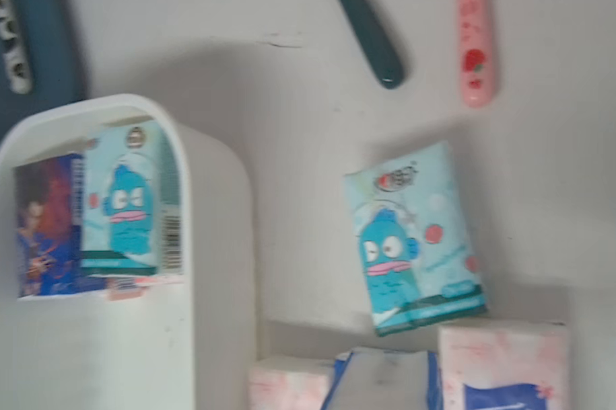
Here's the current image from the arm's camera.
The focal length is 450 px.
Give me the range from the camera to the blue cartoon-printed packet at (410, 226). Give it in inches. 8.0 inches.
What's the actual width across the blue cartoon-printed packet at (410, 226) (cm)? 5.0 centimetres.
